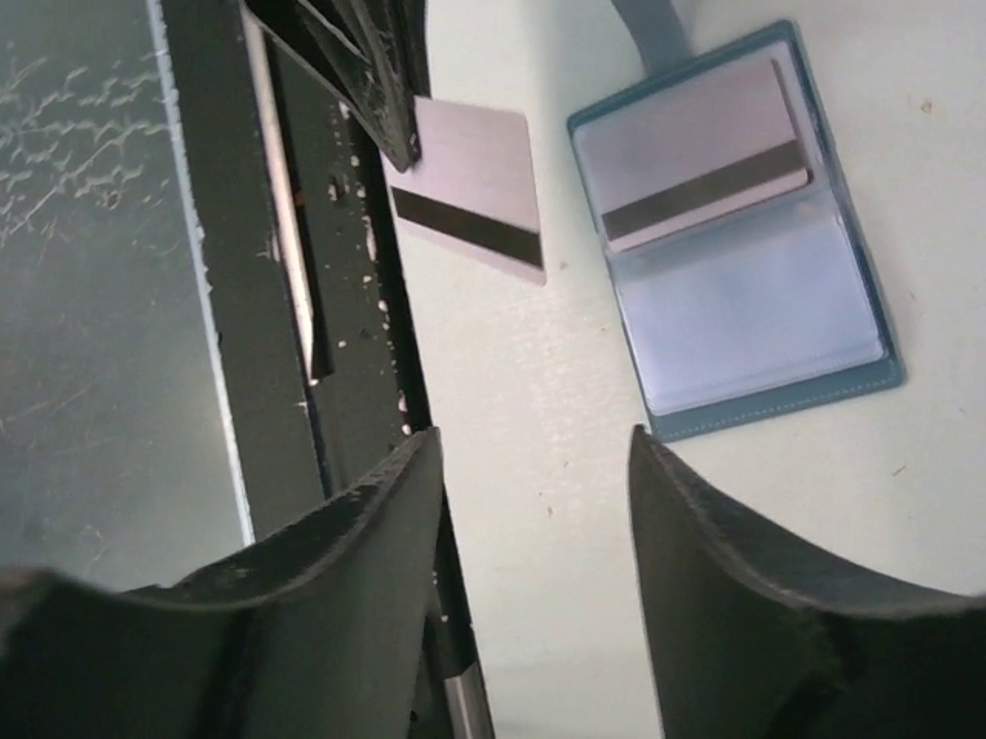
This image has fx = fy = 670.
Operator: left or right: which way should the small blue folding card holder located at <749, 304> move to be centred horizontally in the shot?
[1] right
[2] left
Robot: [2] left
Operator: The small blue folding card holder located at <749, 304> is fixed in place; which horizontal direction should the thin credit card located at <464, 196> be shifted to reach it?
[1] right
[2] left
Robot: [1] right
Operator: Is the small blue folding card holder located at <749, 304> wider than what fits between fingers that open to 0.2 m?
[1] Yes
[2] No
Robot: [2] No
